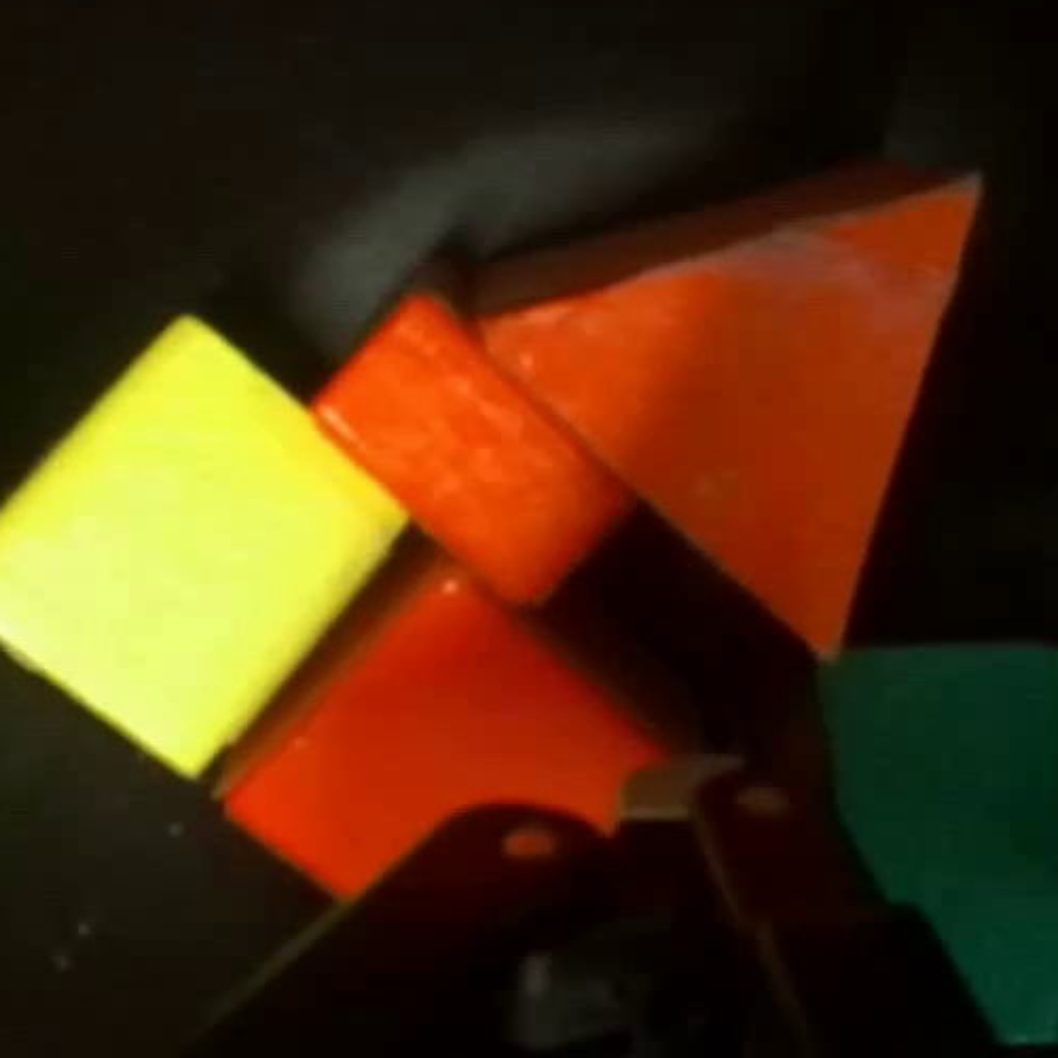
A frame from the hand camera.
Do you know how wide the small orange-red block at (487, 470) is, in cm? roughly 1.5 centimetres
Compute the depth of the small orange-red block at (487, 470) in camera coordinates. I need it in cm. It's roughly 14.1 centimetres from the lens.
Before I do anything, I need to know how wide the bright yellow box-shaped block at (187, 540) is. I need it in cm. Something like 2.9 centimetres.
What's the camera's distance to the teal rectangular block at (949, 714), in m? The camera is 0.159 metres from the teal rectangular block at (949, 714).
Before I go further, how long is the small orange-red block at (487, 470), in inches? Probably 1.1 inches.
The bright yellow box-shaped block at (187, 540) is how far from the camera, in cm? The camera is 14.4 centimetres from the bright yellow box-shaped block at (187, 540).
